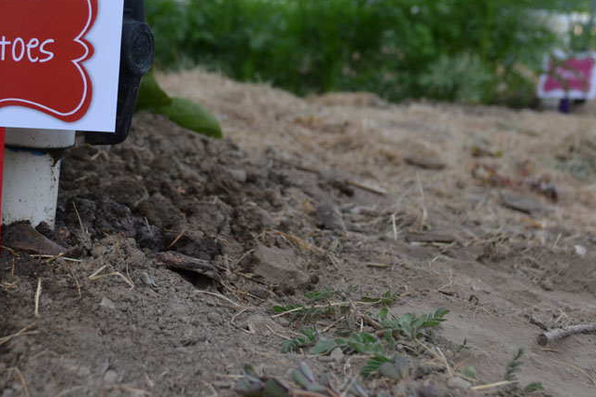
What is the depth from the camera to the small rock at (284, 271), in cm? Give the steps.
Edge pixels: (251, 264), (310, 277)
Actual size across the line of sight ≈ 4.0 cm
Size in the image = √((310 - 251)² + (277 - 264)²) = 60 px
Focal length ≈ 1130 px
Distance = focal length × actual size / size in the image = 1130 × 4.0 / 60 = 75.3 cm
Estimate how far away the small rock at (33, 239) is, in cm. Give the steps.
Edge pixels: (1, 236), (66, 250)
Actual size across the line of sight ≈ 4.0 cm
Size in the image = √((66 - 1)² + (250 - 236)²) = 66 px
Distance = focal length × actual size / size in the image = 1130 × 4.0 / 66 = 68.5 cm
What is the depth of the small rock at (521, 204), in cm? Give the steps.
Edge pixels: (499, 197), (548, 212)
Actual size across the line of sight ≈ 5.0 cm
Size in the image = √((548 - 499)² + (212 - 197)²) = 51 px
Distance = focal length × actual size / size in the image = 1130 × 5.0 / 51 = 110.8 cm
